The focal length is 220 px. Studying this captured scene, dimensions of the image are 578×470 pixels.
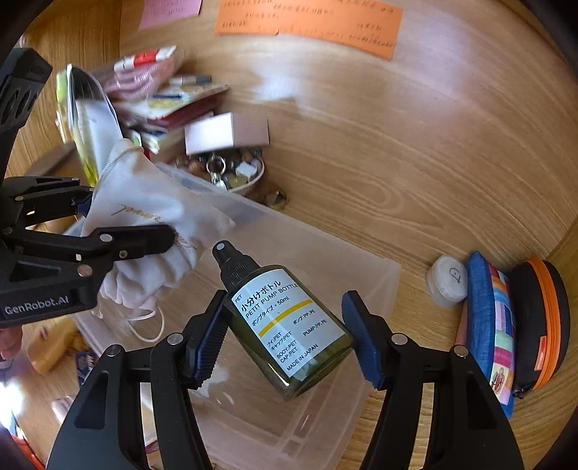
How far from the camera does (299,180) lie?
27.5 centimetres

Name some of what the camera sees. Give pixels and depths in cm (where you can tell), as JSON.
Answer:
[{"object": "translucent plastic bin", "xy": [375, 286], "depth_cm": 16.9}, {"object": "striped pencil case", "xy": [487, 325]}, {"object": "green pump bottle", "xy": [289, 325], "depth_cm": 7.7}]

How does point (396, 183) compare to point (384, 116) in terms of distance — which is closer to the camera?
point (384, 116)

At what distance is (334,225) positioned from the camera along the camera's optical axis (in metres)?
0.29

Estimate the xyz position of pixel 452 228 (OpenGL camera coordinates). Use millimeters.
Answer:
(203, 15, -216)

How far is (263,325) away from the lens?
7.9 cm

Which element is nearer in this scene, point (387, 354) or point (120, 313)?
point (387, 354)

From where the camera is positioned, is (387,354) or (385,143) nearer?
(387,354)

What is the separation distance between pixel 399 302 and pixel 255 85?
0.974 ft

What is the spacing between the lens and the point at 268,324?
0.08 m

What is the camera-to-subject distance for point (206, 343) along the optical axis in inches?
2.98

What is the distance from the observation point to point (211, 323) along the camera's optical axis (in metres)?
0.08

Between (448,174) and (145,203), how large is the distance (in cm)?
27.0

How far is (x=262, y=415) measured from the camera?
0.13 meters

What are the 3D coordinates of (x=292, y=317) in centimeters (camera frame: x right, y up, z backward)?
(0.3, -2.8, -7.9)

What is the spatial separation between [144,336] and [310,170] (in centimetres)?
25.4

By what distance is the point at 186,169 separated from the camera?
0.730 ft

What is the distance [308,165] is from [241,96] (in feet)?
0.40
